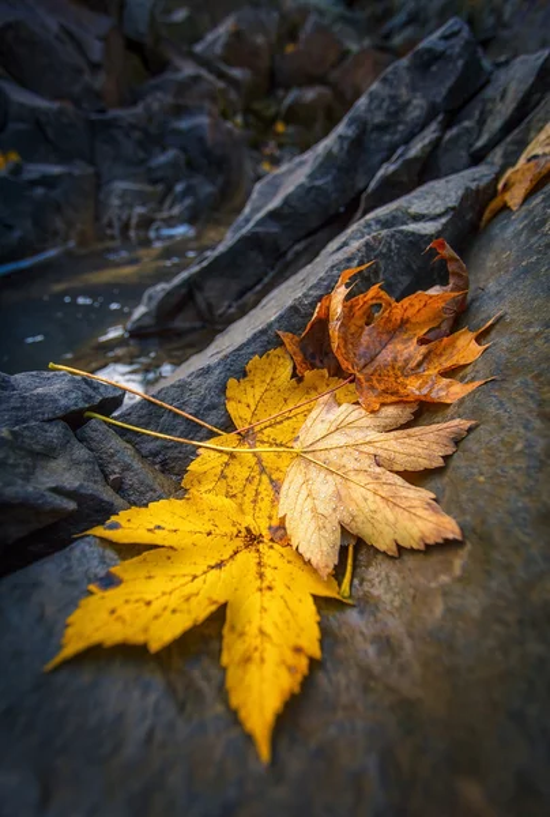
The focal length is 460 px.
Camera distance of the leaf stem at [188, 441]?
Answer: 0.234 m
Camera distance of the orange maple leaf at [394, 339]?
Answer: 0.249 m
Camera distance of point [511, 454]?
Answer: 0.191 m
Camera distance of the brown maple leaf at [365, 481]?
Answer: 0.194 m
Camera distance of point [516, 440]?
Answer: 0.193 m
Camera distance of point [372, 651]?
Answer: 0.160 m
